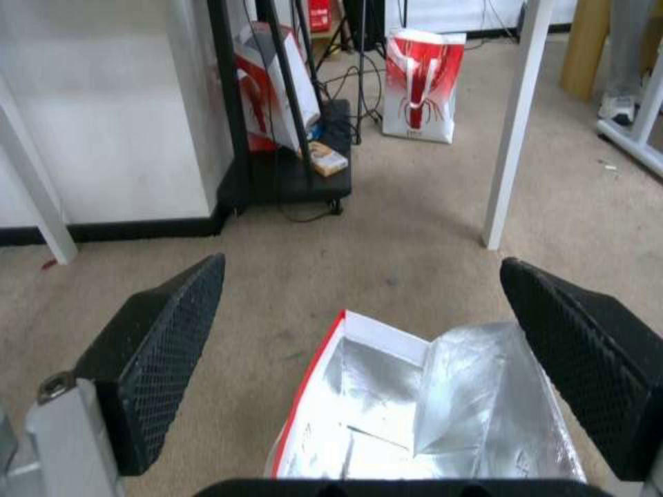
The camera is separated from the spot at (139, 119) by 0.87 m.
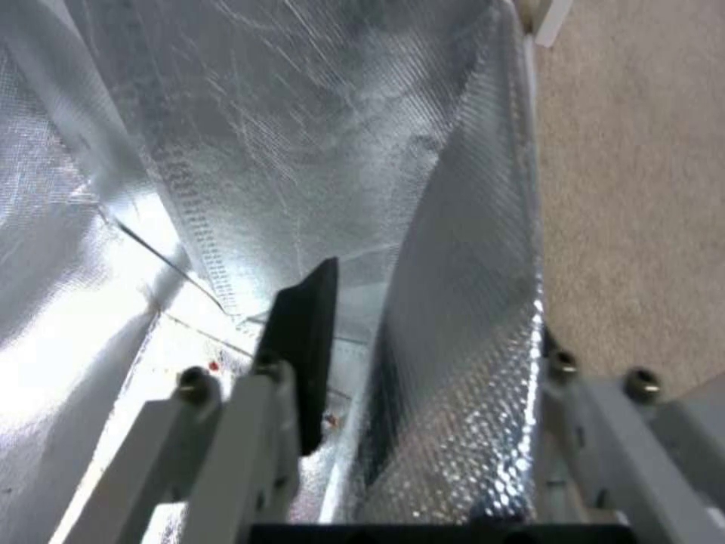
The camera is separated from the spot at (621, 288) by 0.40 m.
